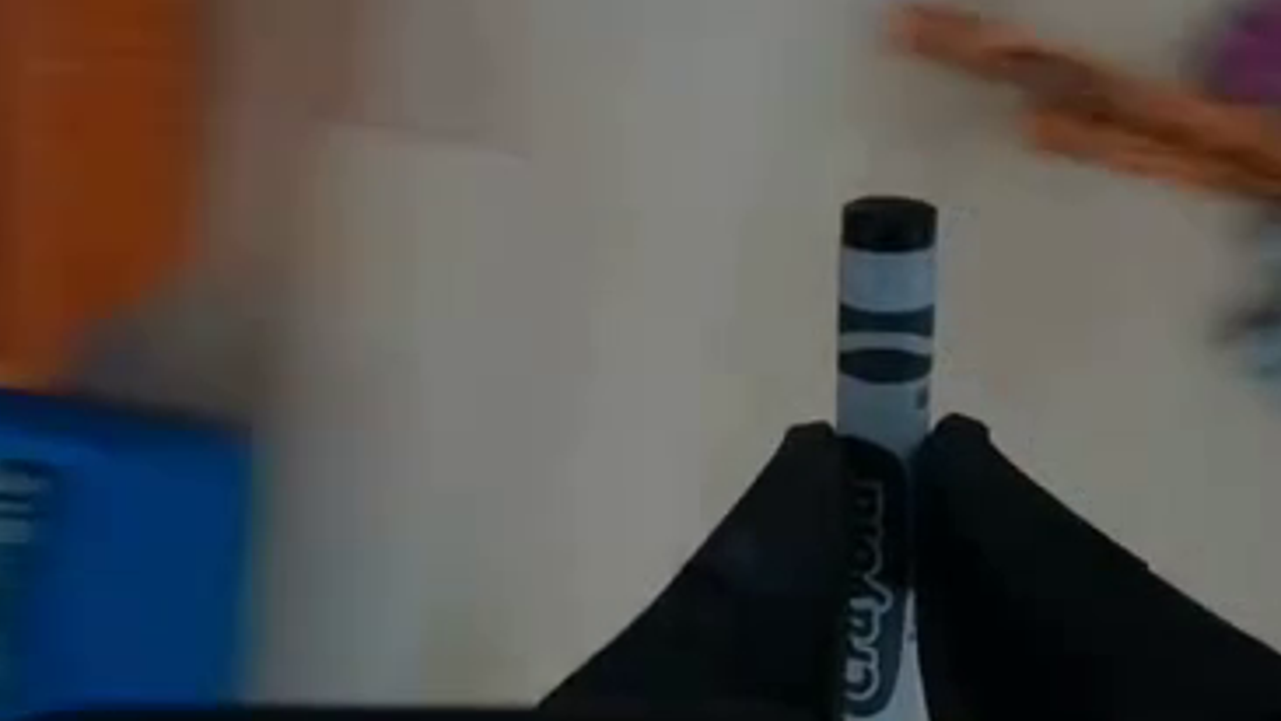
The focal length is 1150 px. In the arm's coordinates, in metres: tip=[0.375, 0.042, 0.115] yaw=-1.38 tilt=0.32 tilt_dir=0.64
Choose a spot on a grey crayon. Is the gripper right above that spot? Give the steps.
Grey crayon: at (883, 323)
Where the gripper would land: (901, 333)
Error right in the image ≈ 0.001 m
Error up in the image ≈ 0.016 m
Image right, in the arm's axes = (cos(yaw), sin(yaw)) = (cos(-1.38), sin(-1.38)) = (0.190, -0.982)
Image up, in the arm's axes = (-sin(yaw), cos(yaw)) = (0.982, 0.190)
Move = error right · image right + error up · image up = 0.001 · (0.190, -0.982) + 0.016 · (0.982, 0.190) = (0.016, 0.002) m
New position = tip + move = (0.375, 0.042) + (0.016, 0.002) = (0.391, 0.044) m
Distance to move = √(0.016² + 0.002²) = 0.016 m
Lined up (within 0.02 m)? 0.016 < 0.02, so yes
